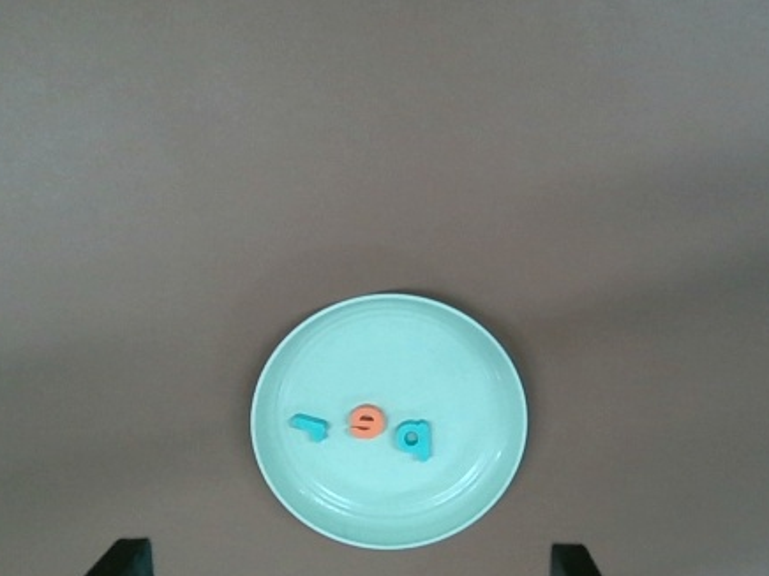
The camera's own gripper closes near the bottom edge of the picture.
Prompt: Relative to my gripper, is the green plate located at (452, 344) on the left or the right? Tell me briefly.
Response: That's right.

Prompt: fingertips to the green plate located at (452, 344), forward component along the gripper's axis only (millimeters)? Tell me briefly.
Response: Still 334 mm.

